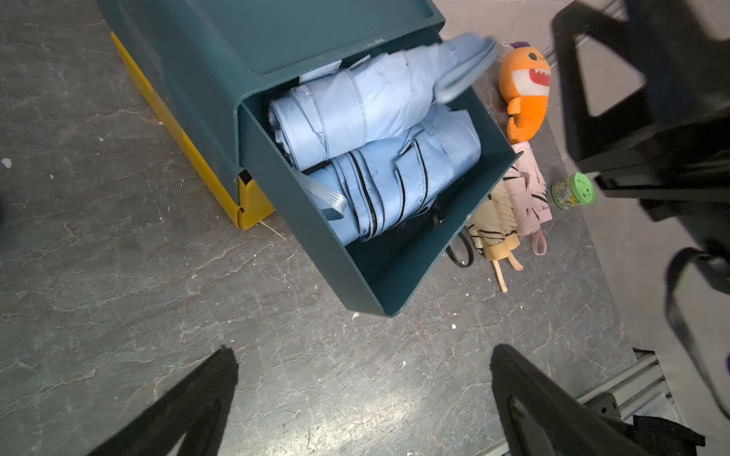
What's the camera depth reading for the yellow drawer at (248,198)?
Approx. 22.3 cm
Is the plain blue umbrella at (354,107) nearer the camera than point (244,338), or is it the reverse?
The plain blue umbrella at (354,107)
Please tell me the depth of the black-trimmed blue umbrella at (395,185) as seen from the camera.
Approx. 18.4 cm
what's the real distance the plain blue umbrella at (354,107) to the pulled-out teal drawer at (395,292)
Approx. 10.8 cm
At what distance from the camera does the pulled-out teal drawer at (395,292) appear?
Approx. 15.7 cm
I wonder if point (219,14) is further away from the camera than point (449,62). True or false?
False
